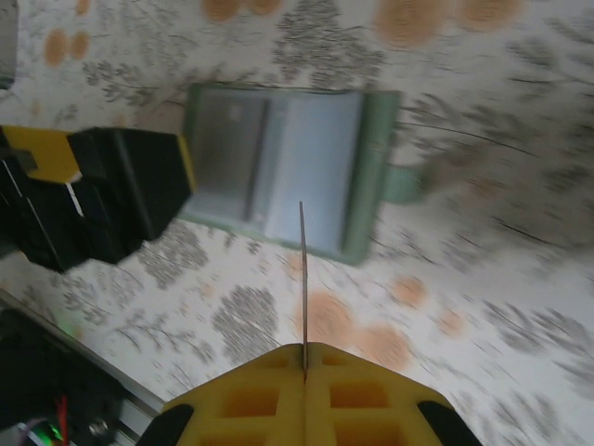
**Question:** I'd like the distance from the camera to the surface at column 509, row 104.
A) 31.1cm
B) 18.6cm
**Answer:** B

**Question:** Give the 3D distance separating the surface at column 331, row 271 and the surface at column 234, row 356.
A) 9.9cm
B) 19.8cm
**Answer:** A

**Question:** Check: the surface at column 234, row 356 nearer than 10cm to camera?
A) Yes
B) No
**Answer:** B

